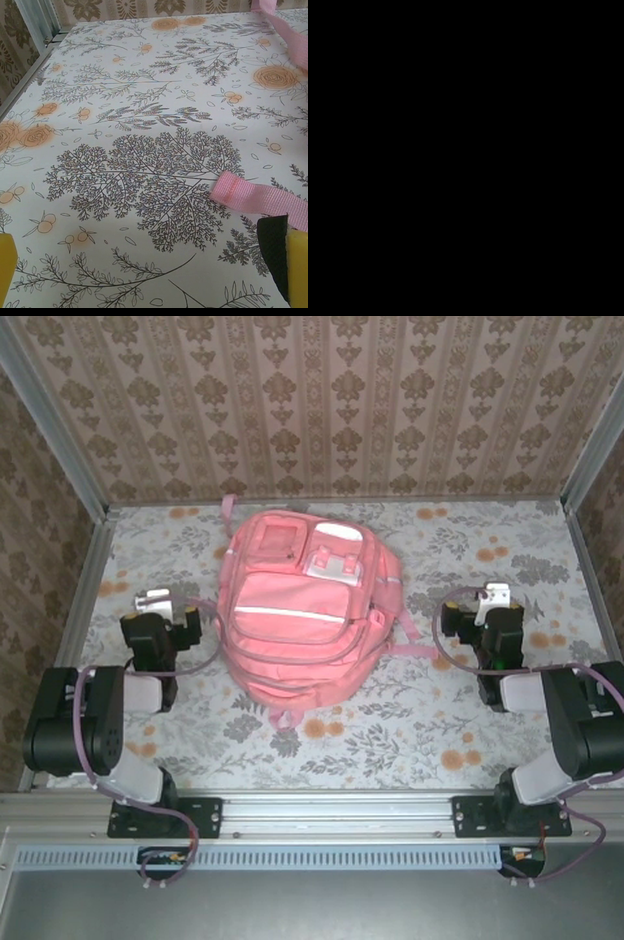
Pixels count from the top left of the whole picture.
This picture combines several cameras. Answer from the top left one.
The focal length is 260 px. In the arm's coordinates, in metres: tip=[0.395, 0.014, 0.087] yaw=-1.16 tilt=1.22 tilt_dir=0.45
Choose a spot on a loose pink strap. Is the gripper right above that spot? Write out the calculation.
Loose pink strap: pixel (269, 200)
Spot straight below the gripper: (159, 296)
Error right in the picture ~ 0.076 m
Error up in the picture ~ 0.052 m
Picture right, in the arm's axes = (cos(yaw), sin(yaw)) = (cos(-1.16), sin(-1.16)) = (0.399, -0.917)
Picture up, in the arm's axes = (-sin(yaw), cos(yaw)) = (0.917, 0.399)
Move = error right * picture right + error up * picture up = 0.076 * (0.399, -0.917) + 0.052 * (0.917, 0.399) = (0.078, -0.049) m
New position = tip + move = (0.395, 0.014) + (0.078, -0.049) = (0.473, -0.035) m
Length of the move = sqrt(0.078**2 + (-0.049)**2) = 0.092 m
Lined up (within 0.02 m)? 0.092 >= 0.02, so no
